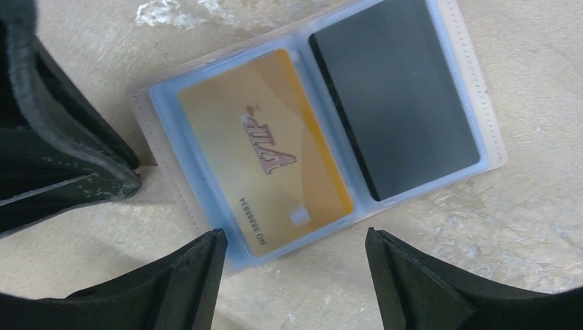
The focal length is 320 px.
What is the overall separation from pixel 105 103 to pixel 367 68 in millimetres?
131

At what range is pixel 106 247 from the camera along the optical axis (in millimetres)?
172

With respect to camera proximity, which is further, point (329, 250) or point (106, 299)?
point (329, 250)

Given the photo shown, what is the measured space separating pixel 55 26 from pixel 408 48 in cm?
17.2

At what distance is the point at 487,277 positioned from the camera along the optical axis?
171 millimetres

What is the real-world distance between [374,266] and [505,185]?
8.3 centimetres

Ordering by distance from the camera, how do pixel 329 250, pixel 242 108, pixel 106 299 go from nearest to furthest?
pixel 106 299, pixel 242 108, pixel 329 250

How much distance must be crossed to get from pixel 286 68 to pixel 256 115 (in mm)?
26

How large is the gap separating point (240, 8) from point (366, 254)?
14.1cm

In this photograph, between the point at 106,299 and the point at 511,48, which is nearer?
the point at 106,299

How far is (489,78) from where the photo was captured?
0.16 metres

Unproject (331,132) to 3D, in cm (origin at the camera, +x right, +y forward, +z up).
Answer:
(1.9, 15.5, 1.6)

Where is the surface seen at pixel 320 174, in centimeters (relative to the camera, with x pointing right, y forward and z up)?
(1.4, 15.4, -0.5)

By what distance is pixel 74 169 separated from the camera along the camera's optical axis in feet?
0.39

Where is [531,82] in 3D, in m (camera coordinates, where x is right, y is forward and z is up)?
(0.122, 0.158, 0.042)

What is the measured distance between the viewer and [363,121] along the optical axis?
6.04 inches

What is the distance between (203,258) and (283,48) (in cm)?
9.8

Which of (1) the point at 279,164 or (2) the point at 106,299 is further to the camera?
(1) the point at 279,164

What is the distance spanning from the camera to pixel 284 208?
6.12 inches

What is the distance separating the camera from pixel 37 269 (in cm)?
17.4

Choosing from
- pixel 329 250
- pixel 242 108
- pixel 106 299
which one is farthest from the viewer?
pixel 329 250

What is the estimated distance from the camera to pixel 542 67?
0.16 meters

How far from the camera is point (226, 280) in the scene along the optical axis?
6.82 inches
